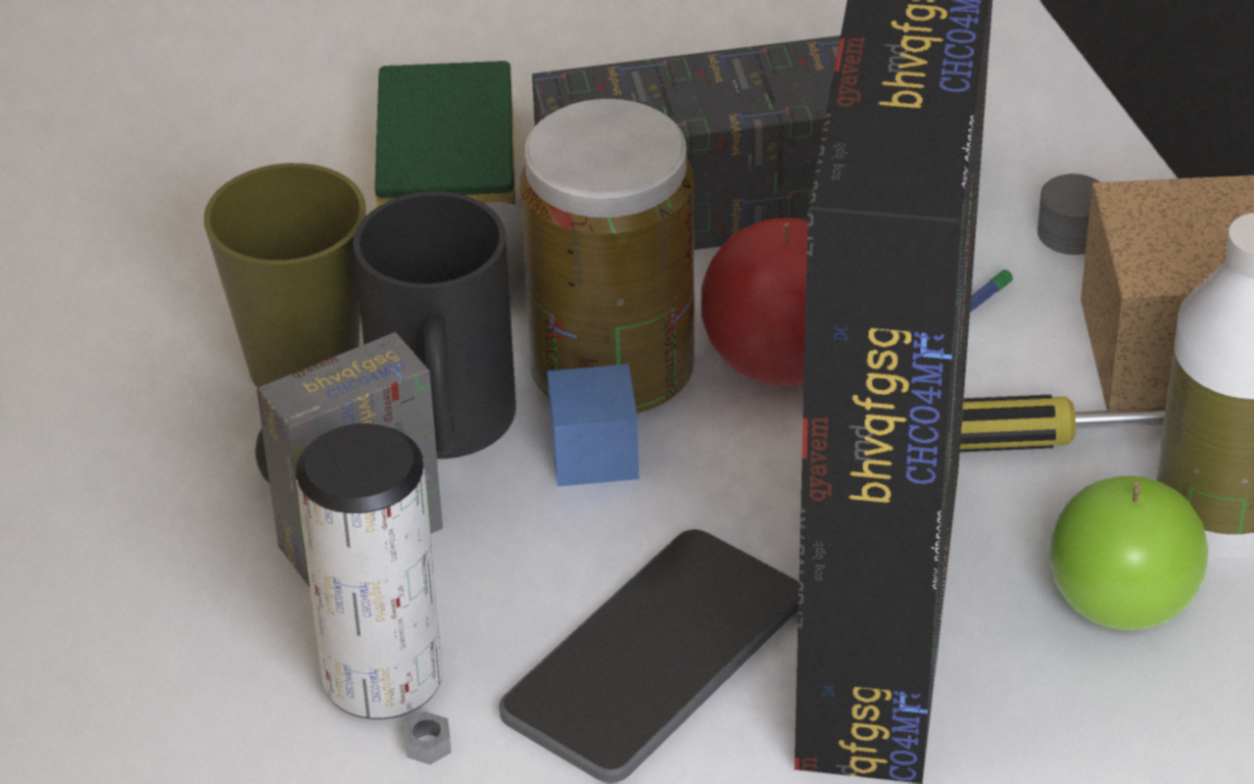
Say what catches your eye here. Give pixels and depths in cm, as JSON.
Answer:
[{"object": "jar", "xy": [609, 246], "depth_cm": 138.5}, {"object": "nut", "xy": [425, 728], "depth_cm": 131.2}]

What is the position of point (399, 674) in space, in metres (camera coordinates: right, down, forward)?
(-0.098, 0.121, 1.301)

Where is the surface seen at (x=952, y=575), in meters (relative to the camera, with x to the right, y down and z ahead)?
(0.148, 0.084, 1.380)

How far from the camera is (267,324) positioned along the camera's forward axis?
1437 millimetres

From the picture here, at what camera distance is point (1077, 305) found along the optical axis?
1.518 metres

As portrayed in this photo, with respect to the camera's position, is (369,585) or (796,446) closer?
(369,585)

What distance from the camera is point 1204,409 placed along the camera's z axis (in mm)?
1333

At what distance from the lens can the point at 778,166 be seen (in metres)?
1.529

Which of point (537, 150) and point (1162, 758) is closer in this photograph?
point (1162, 758)

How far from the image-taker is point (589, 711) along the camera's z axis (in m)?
1.312

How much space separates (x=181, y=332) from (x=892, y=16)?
0.486 meters

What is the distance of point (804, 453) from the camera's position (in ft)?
3.839

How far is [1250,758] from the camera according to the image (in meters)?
1.296

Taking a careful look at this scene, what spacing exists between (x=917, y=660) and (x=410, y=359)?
0.271 meters

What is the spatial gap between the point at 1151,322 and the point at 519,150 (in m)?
0.379

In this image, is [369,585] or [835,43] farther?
[835,43]

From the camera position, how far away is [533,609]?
1.370 metres

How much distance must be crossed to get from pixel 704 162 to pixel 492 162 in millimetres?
115
